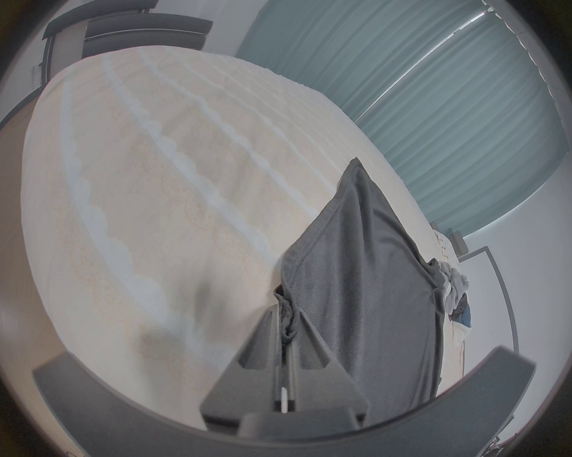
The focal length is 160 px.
From where the picture was taken, the point at [188, 180] is about 10.5 cm away.
The estimated depth of the point at [347, 113] from the camera is 117.1 cm.
distance from the point at [347, 113] to the point at [309, 113] is roughly 120.0 cm
From the lens, the point at [309, 113] is about 36.1 cm away.
From the camera's viewpoint, the farther of the point at [249, 327] and the point at [320, 134] is the point at [320, 134].
In the real scene, the point at [409, 153] and the point at [249, 327] are separated by 167.9 cm, point to point.
